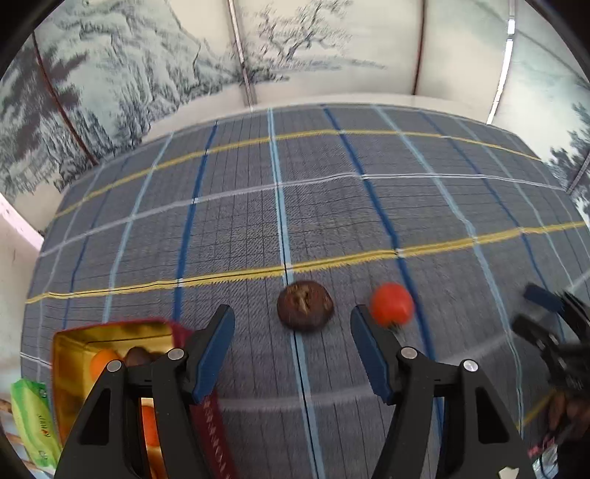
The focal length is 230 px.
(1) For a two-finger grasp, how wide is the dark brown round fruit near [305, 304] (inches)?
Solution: The dark brown round fruit near [305, 304]: about 1.6 in.
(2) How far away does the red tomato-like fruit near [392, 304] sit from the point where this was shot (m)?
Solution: That's 0.146 m.
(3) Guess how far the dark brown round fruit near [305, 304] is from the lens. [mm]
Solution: Its depth is about 153 mm.
